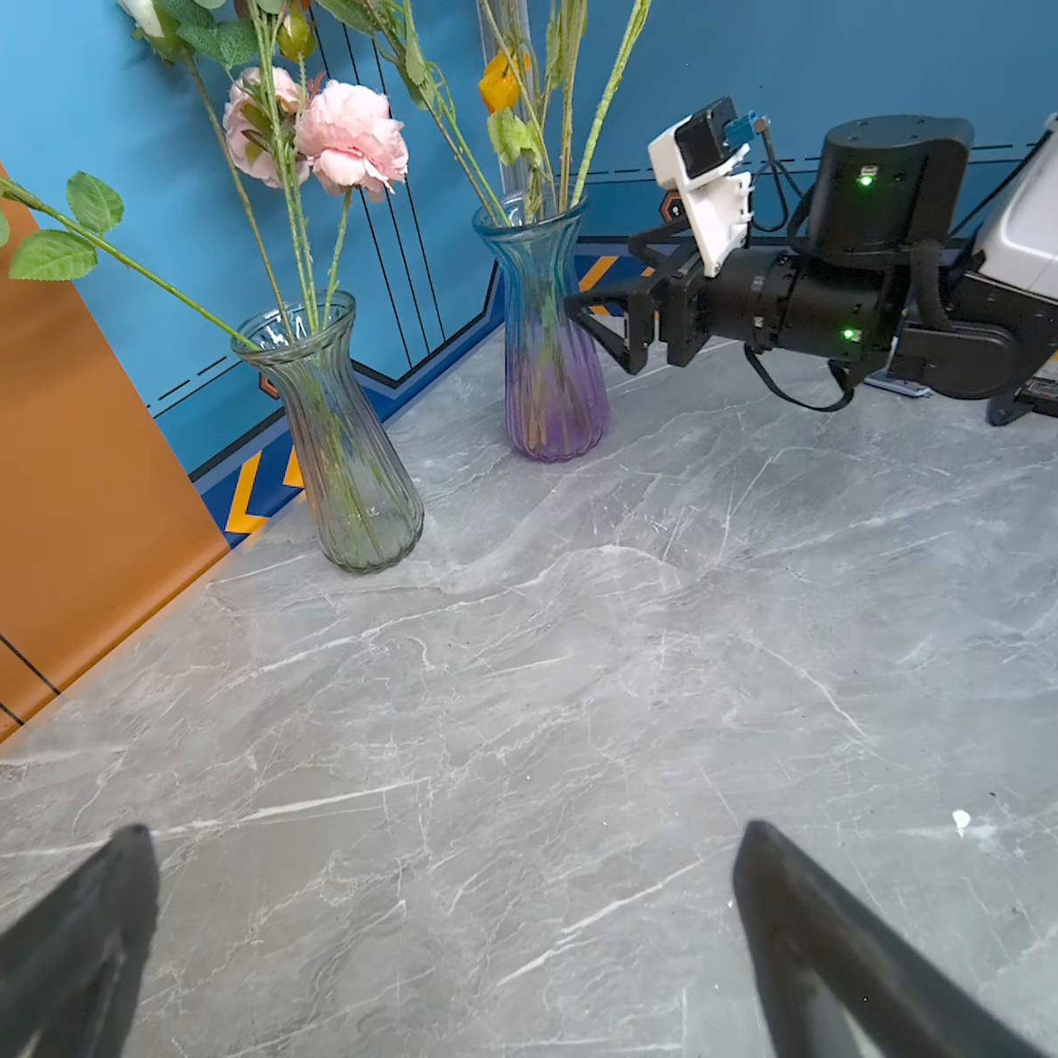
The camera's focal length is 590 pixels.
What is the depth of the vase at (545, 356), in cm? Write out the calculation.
Actual span ~ 21.2 cm
Opposite edges: (530, 223), (558, 461)
Span in the image = sqrt((558 - 530)**2 + (461 - 223)**2) = 240 px
Depth = focal length * actual span / span in the image = 590 * 21.2 / 240 = 52.1 cm
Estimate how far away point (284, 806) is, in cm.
40.3
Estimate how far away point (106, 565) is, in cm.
57.1
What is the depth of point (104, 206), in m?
0.40
